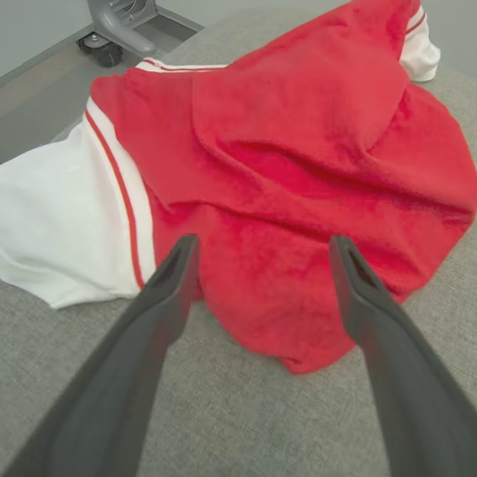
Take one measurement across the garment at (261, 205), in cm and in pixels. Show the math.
Actual size ≈ 25.4 cm
Edge pixels: (10, 284), (465, 141)
Apparent size = √((465 - 10)² + (284 - 141)²) = 477 px
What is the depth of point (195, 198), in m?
0.15
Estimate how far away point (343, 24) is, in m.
0.20
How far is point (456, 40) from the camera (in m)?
0.51
